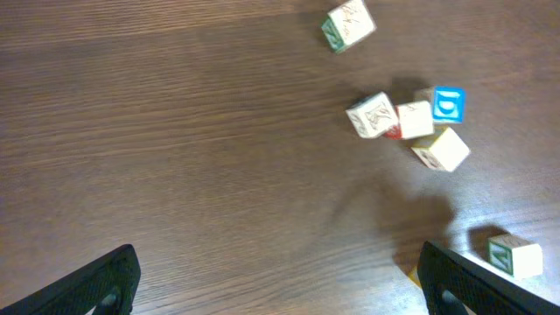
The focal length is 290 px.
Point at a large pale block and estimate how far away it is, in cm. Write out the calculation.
Pixel: (372, 115)
Endpoints: (354, 127), (391, 105)
Size in the image = √((391 - 354)² + (127 - 105)²) = 43 px
True size ≈ 3.8 cm
Distance = focal length × true size / size in the image = 290 × 3.8 / 43 = 25.6 cm
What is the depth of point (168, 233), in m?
0.266
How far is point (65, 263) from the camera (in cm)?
25.7
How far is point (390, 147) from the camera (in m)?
0.288
